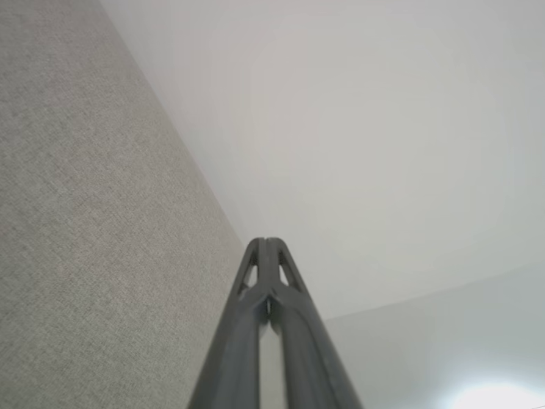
Could you check if the spot at [278, 127] is closer to the camera than 0.4 m? Answer yes or no. -> no
Estimate the distance between the camera and the spot at [144, 240]. -> 0.257 m
Need depth of the spot at [158, 123] from the camera. -> 0.362 m
Give the 3D distance separating the spot at [278, 127] and the spot at [127, 380]. -> 0.482 m
Along the viewing direction, how far away is the spot at [371, 129]? -> 0.580 m
How far is the spot at [24, 343] from where the picture was taken? -> 0.150 m
How far is the spot at [127, 380] from where the picture was taken? -> 0.199 m
